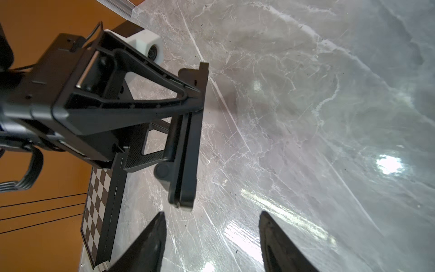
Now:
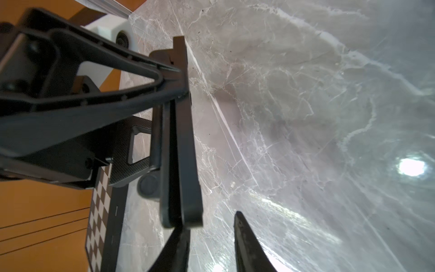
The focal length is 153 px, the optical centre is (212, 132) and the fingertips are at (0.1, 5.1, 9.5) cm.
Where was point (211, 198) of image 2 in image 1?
[209, 168]
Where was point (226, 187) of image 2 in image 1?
[223, 156]
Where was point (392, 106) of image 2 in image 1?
[350, 79]
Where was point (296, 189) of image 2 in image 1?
[280, 149]
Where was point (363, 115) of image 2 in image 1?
[331, 88]
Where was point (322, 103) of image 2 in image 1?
[302, 80]
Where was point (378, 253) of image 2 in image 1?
[338, 189]
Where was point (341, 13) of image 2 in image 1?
[317, 11]
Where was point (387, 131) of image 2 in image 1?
[347, 98]
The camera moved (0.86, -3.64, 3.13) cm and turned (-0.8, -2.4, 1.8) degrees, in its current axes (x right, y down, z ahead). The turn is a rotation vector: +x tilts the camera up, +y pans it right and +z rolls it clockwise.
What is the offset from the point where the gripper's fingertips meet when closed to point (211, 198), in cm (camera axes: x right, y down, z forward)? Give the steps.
Same point in image 1: (209, 168)
Lens distortion: small
Without the rotation = (209, 168) rotated by (0.8, 2.4, -1.8) degrees = (217, 166)
Disparity in y = 166 − 198 = -32 px
Pixels from centre = 166 − 132 = 34 px
Depth = (focal length × move down − pixels from centre × move ahead) ÷ disparity = (153 × (-3.64) − 34 × 3.13) ÷ (-32) = (-556.92 − 106.42) ÷ (-32) = -663.34 ÷ (-32) = 20.7 cm
Right of the camera ≈ -0.2 cm
Down from the camera ≈ 8.4 cm
From the fingertips = (right, down, depth) − fingertips = (-0.2, 8.4, 20.7) − (0.1, 5.1, 9.5) = (-0.3, 3.3, 11.2) cm
Between the fingers? no
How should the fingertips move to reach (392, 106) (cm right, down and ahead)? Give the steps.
Same point in image 1: (350, 79)
Lens distortion: small
Without the rotation = (350, 79) rotated by (0.8, 2.4, -1.8) degrees = (361, 70)
Disparity in y = 70 − 106 = -36 px
Pixels from centre = 70 − 132 = -62 px
Depth = (focal length × move down − pixels from centre × move ahead) ÷ disparity = (153 × (-3.64) − (-62) × 3.13) ÷ (-36) = (-556.92 − (-194.06)) ÷ (-36) = -362.86 ÷ (-36) = 10.1 cm
Right of the camera = (x − centre x) × depth ÷ focal length = (392 − 212) × 10.1 ÷ 153 = 11.9 cm
Down from the camera = (y − centre y) × depth ÷ focal length = (106 − 132) × 10.1 ÷ 153 = -1.7 cm
From the fingertips = (right, down, depth) − fingertips = (11.9, -1.7, 10.1) − (0.1, 5.1, 9.5) = (11.8, -6.8, 0.6) cm
Between the fingers? no
